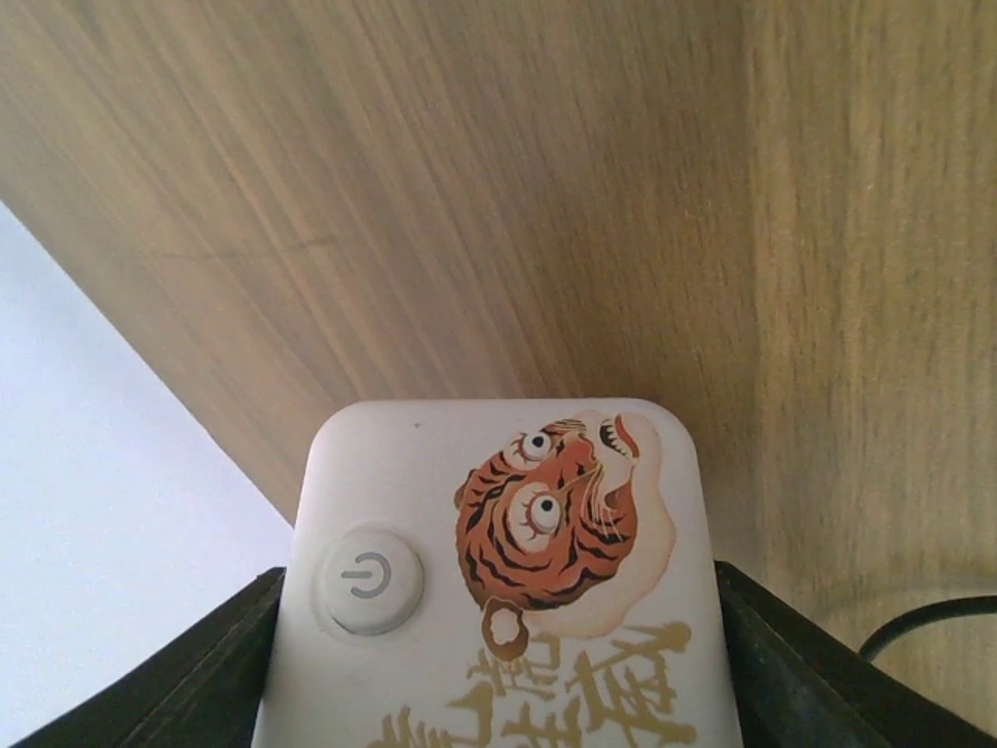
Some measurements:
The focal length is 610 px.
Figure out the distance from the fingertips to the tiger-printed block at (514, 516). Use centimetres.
2 centimetres.
